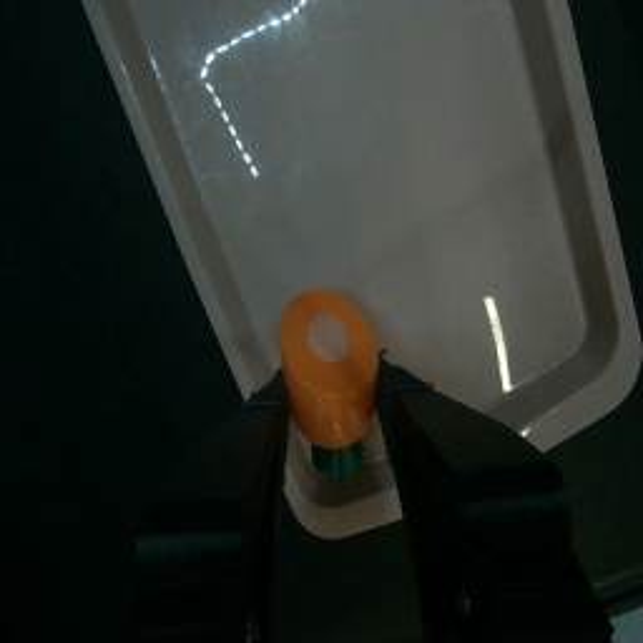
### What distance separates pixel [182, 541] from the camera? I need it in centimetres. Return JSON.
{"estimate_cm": 7.0}

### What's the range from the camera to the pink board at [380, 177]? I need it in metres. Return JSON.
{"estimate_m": 0.185}

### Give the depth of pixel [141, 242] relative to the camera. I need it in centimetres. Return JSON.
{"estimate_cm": 19.7}

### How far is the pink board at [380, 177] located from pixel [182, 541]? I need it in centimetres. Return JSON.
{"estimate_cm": 15.0}

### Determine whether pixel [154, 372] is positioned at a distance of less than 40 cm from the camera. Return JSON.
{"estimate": true}

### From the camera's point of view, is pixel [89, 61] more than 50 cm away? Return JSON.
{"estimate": false}

